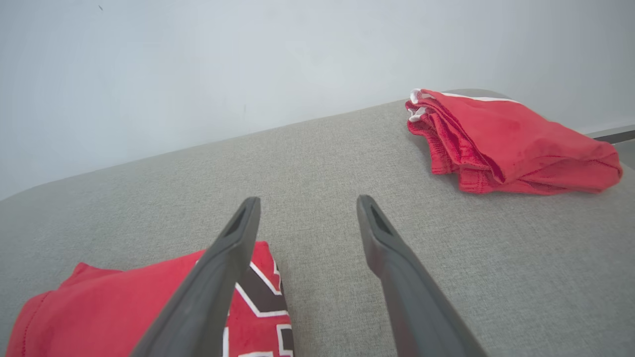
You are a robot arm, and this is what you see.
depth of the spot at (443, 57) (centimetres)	52.3
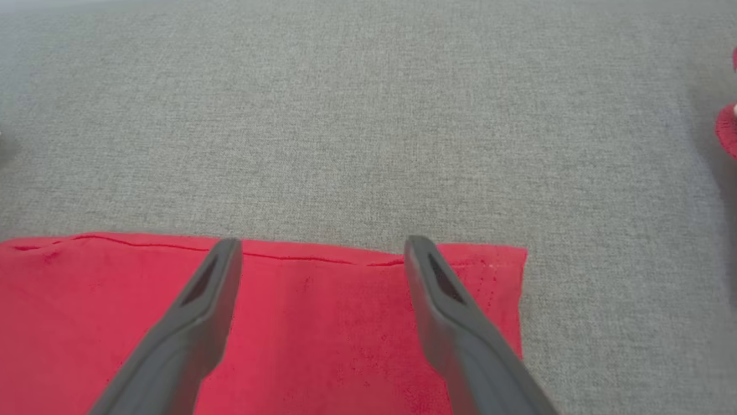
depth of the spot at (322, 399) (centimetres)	15.5
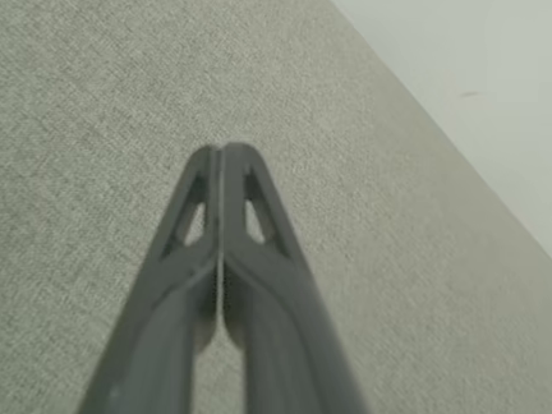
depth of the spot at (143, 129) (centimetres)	20.8
